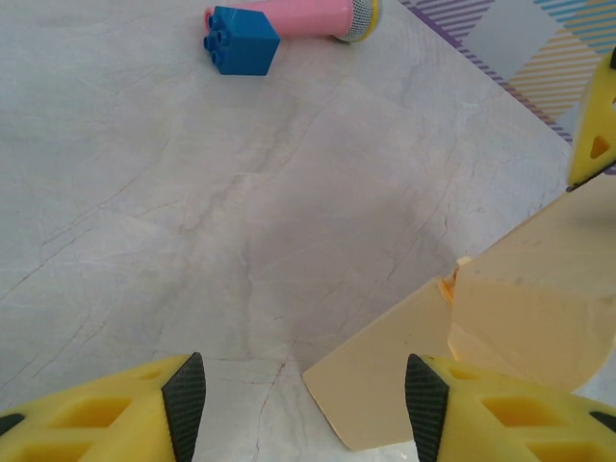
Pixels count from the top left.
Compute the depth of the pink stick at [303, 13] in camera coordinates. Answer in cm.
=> 31.2
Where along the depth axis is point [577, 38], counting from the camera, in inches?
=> 18.8
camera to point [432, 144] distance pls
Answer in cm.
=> 33.9
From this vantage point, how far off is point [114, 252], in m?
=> 0.173
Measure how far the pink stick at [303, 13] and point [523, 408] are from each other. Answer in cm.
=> 32.6
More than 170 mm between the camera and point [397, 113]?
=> yes
